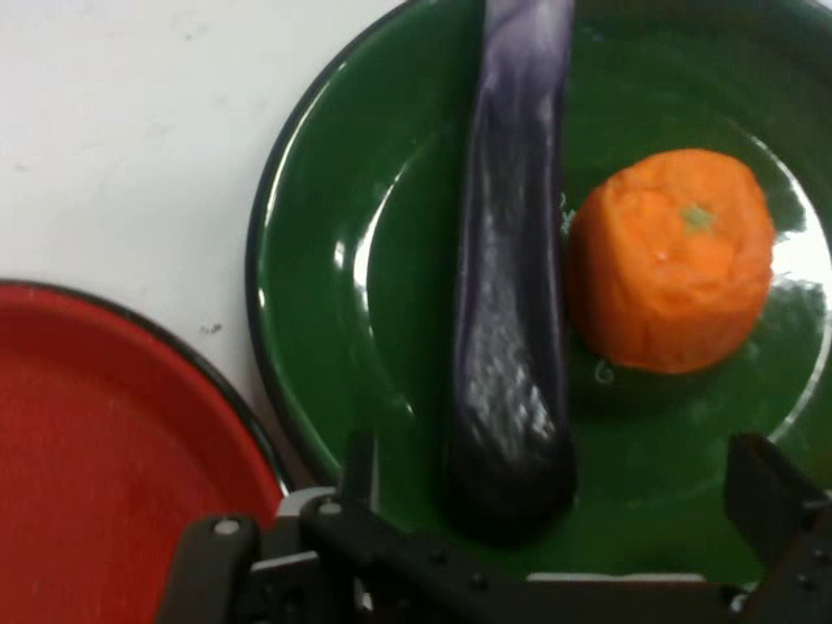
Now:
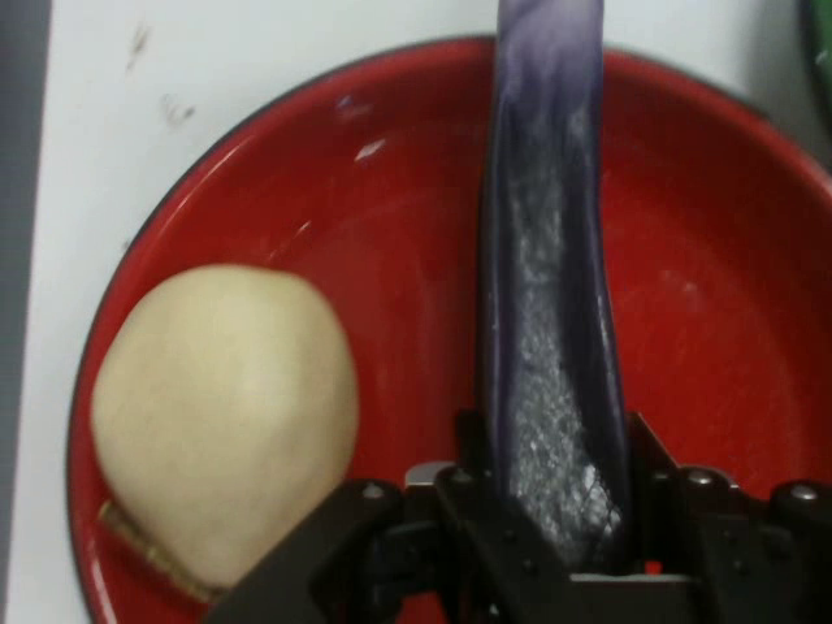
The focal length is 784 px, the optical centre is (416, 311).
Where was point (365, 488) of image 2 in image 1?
on the gripper
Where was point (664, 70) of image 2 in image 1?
[122, 326]
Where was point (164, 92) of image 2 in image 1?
out of view
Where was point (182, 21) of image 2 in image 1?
out of view
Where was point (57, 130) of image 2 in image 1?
out of view
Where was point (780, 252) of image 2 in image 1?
[238, 489]
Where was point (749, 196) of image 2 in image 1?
[205, 439]
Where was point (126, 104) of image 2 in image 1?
out of view
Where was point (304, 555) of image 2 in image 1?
on the gripper
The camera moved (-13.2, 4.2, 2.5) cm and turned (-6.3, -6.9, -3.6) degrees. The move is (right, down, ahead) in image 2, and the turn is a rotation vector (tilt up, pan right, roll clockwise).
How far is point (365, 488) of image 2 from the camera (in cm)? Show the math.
Same point in image 1: it moves with the camera, so can't triangulate
Depth ≈ 13.7 cm
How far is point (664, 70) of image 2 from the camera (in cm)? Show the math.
Same point in image 1: (122, 326)
Lens distortion: small
With the camera's turn undone = (122, 326) rotated by (6.3, 6.9, 3.6) degrees = (227, 226)
Parallax in x = 227 − 664 = -437 px
Pixels from centre = 227 − 416 = -189 px
Depth = (focal length × move right − pixels from centre × move ahead) / parallax = (784 × (-13.2) − (-189) × 2.5) / (-437) = (-10348.8 − (-472.5)) / (-437) = -9876.3 / (-437) = 22.6 cm
